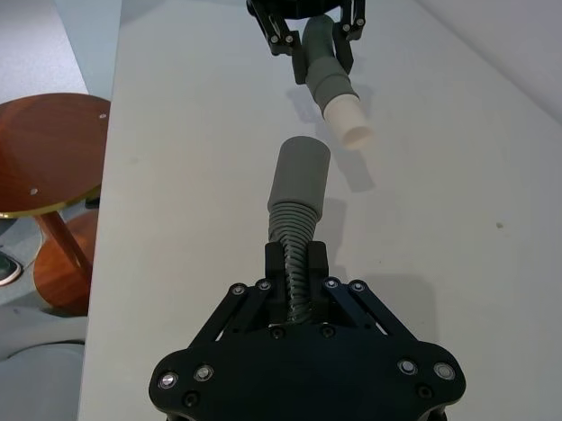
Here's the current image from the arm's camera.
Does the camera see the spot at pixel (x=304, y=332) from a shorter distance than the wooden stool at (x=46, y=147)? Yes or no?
Yes
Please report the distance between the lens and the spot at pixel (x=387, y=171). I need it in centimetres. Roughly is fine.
It's 33 centimetres away.
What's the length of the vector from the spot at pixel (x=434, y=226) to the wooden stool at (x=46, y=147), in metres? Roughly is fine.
roughly 0.85 metres
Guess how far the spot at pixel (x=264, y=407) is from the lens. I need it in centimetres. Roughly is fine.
That's 9 centimetres.
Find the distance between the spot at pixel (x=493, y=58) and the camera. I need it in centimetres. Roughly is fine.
47 centimetres, roughly.
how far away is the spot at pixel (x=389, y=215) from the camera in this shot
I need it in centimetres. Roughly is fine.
Its depth is about 30 centimetres.
